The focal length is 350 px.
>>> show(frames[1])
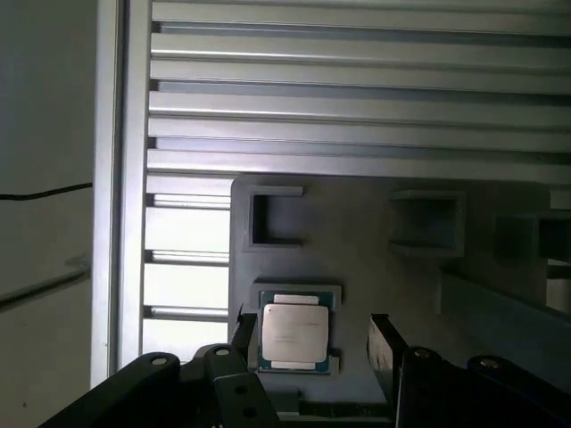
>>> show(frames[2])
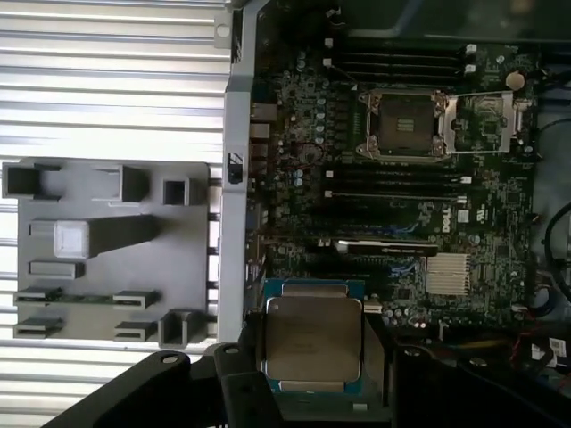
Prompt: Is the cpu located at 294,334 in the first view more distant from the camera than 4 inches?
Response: Yes.

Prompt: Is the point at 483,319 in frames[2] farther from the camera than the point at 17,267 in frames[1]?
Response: No.

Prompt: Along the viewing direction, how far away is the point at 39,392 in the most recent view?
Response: About 16.4 inches.

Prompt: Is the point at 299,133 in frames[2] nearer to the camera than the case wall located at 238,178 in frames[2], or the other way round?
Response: The case wall located at 238,178 in frames[2].

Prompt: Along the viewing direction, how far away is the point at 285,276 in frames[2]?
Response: About 15.1 inches.

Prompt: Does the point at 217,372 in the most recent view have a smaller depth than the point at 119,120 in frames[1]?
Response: Yes.

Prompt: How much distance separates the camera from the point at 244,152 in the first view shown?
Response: About 9.6 inches.

